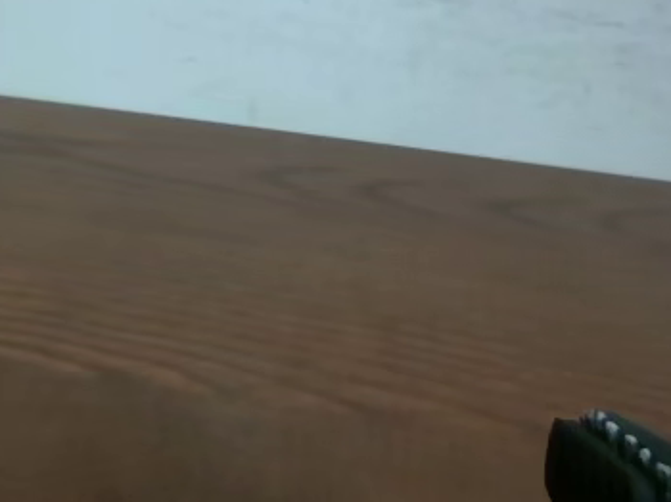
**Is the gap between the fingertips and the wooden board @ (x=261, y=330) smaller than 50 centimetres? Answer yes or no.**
yes

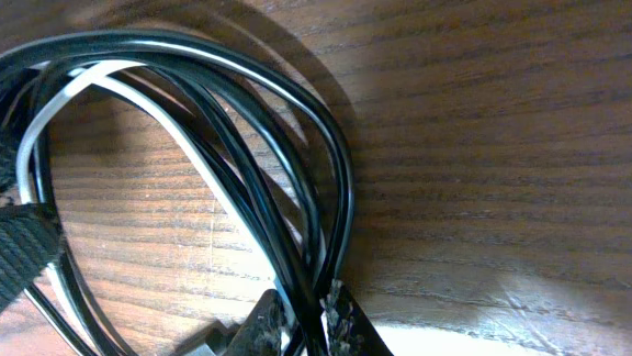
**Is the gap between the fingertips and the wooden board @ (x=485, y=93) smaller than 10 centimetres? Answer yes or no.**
yes

